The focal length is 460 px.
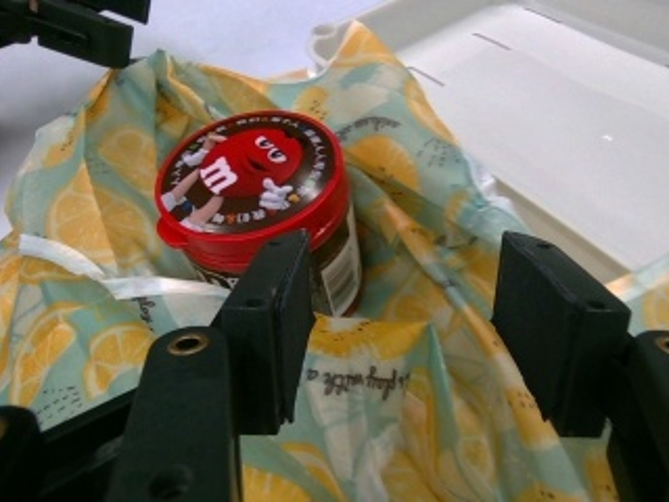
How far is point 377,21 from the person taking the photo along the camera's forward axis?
300 millimetres

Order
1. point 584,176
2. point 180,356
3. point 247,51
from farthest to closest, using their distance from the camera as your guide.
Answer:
point 247,51
point 584,176
point 180,356

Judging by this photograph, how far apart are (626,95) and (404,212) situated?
19.5 cm

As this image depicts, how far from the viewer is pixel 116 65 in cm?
24.1

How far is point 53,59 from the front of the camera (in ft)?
1.282

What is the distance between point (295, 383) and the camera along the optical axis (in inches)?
3.28

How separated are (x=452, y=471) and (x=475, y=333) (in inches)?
1.80

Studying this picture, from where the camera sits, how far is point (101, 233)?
17.0 centimetres

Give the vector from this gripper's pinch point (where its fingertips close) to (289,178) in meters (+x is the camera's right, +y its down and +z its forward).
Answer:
(-0.031, -0.029, 0.034)

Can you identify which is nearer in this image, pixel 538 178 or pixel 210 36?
pixel 538 178

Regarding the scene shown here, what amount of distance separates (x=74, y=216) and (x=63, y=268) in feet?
0.081

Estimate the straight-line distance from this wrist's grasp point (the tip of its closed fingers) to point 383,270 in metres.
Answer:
0.090

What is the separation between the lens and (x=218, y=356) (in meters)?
0.066

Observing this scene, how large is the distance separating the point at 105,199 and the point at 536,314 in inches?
6.76

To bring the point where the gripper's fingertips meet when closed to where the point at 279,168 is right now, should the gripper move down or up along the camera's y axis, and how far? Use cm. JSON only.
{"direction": "up", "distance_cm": 3.3}

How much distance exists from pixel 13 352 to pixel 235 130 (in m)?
0.107

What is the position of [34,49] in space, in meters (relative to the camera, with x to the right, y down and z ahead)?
(-0.256, -0.173, 0.405)

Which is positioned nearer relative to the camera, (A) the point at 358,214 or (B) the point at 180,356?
(B) the point at 180,356

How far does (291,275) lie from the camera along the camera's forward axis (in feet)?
0.275

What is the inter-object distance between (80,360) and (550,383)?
13.1 cm

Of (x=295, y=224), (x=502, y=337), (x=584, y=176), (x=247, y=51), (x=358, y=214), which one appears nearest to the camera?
(x=502, y=337)

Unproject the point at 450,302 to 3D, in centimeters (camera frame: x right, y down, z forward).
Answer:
(4.4, 1.9, 17.0)

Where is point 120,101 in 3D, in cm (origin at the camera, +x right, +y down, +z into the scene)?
(-10.5, -7.4, 23.0)

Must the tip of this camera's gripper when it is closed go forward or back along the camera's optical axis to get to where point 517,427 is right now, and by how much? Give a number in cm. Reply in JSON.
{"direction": "forward", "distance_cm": 2.2}

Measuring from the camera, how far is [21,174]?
19.7cm

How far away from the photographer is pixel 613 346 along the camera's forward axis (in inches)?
2.75

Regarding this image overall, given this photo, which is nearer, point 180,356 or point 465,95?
point 180,356
